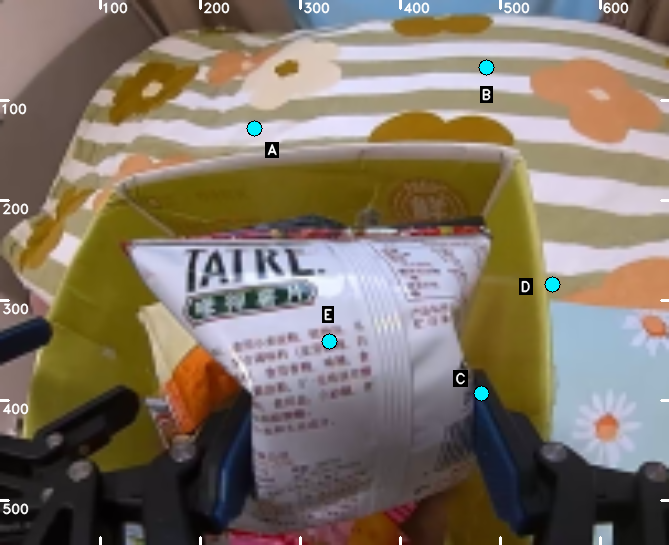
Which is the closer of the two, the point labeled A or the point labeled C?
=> point labeled C
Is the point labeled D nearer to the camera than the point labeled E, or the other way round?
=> point labeled E
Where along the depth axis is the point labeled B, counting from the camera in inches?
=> 26.5
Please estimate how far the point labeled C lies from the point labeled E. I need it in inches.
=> 1.9
